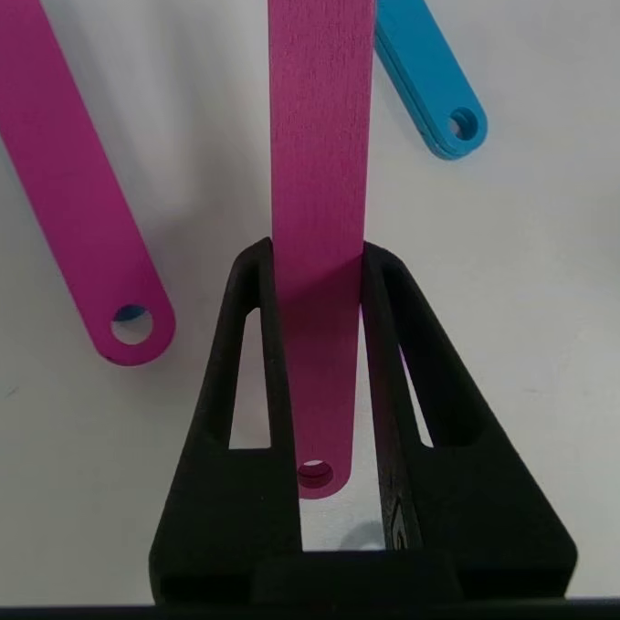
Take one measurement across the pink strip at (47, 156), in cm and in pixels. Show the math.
Physical size ≈ 2.0 cm
Opposite edges: (16, 171), (97, 135)
Size in the image = √((97 - 16)² + (171 - 135)²) = 89 px
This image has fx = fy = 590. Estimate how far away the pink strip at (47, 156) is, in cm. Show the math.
Depth = focal length · physical size / size in the image = 590 · 2.0 / 89 = 13.3 cm
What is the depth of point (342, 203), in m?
0.110
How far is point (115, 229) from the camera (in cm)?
14.1
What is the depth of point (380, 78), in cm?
17.3
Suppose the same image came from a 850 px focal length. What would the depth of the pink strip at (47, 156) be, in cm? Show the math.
Depth = focal length · physical size / size in the image = 850 · 2.0 / 89 = 19.1 cm
